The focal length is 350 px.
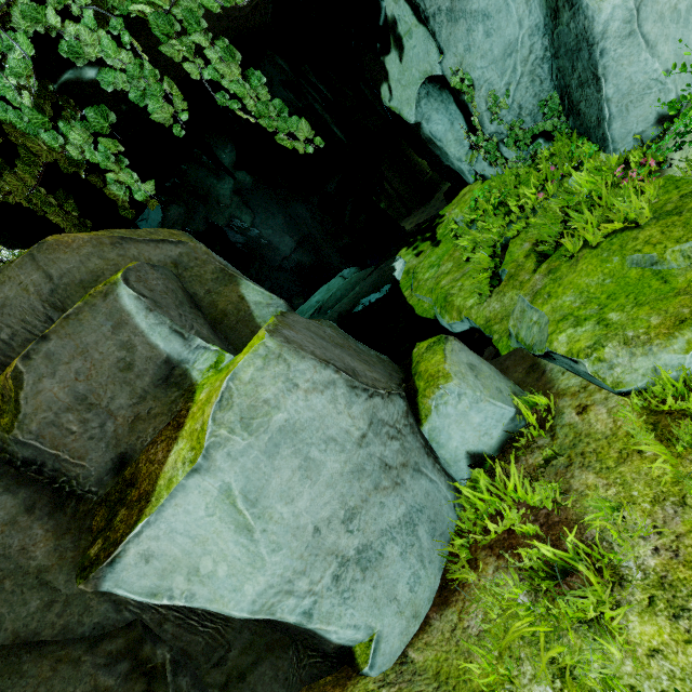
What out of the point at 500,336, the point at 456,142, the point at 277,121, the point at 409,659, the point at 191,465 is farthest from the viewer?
the point at 456,142

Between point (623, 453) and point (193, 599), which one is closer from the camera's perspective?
point (193, 599)

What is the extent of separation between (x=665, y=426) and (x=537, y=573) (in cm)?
144

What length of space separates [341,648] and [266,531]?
45.9 inches

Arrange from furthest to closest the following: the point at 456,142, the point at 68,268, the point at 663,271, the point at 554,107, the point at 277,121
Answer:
the point at 456,142
the point at 554,107
the point at 277,121
the point at 68,268
the point at 663,271

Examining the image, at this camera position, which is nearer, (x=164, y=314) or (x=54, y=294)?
(x=164, y=314)

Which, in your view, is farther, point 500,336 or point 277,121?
point 500,336

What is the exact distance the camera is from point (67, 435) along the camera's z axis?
2322mm

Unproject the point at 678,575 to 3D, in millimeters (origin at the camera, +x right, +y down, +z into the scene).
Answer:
(1939, 1340, 2018)

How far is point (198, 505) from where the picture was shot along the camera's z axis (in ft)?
6.77

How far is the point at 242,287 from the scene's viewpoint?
3787mm

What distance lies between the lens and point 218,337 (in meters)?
3.28

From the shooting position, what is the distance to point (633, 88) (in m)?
4.48

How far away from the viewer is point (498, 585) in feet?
8.34

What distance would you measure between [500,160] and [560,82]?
5.02 feet

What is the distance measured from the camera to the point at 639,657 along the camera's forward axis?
6.34 ft

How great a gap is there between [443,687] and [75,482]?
2.85m

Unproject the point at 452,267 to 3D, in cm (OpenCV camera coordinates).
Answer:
(230, -169, 747)

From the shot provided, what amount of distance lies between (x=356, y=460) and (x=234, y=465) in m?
0.89

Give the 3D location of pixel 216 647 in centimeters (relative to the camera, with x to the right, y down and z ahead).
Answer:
(-86, 200, 230)

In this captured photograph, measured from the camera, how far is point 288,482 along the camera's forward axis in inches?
88.6

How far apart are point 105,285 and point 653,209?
15.6 feet

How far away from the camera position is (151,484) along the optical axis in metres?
2.15
